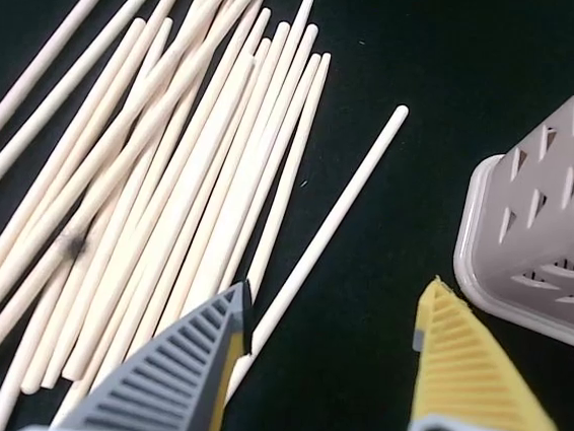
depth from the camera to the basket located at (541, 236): 5.5 inches.
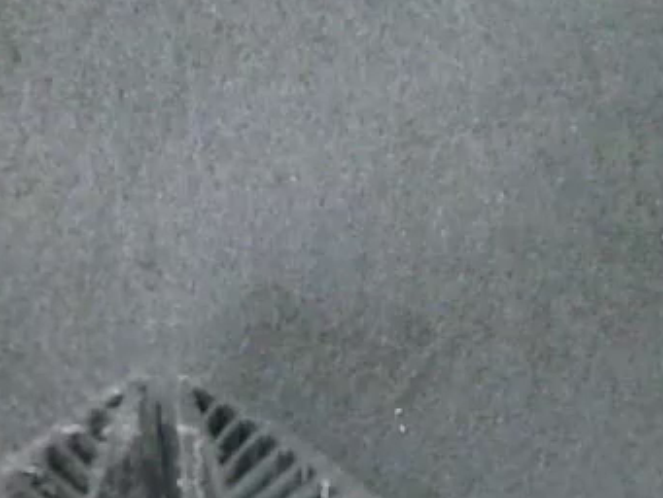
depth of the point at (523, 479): 6.2 inches.
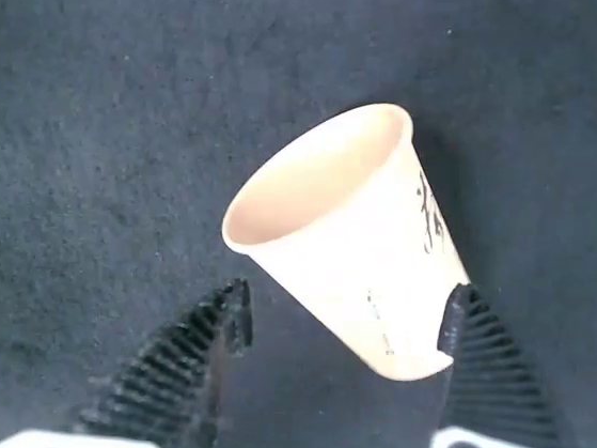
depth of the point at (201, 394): 3.6 inches.
